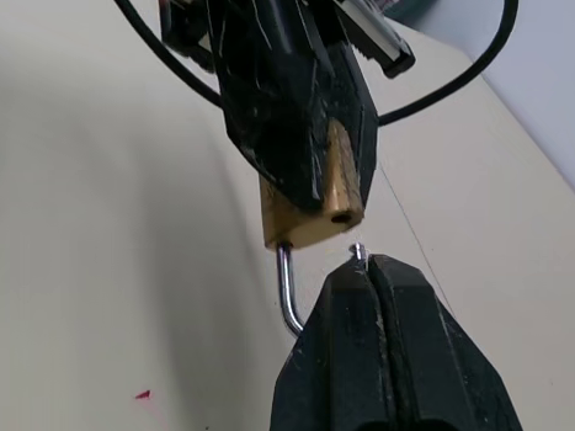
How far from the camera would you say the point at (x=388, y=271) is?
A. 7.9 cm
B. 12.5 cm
A
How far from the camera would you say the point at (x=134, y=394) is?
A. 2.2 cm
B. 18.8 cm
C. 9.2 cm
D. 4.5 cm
B
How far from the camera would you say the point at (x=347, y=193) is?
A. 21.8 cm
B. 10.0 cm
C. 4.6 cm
B
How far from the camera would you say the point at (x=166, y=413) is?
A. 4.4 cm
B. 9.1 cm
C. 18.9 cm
C
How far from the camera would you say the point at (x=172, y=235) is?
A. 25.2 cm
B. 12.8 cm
A
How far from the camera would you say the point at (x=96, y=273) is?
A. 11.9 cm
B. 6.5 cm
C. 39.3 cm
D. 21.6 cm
D
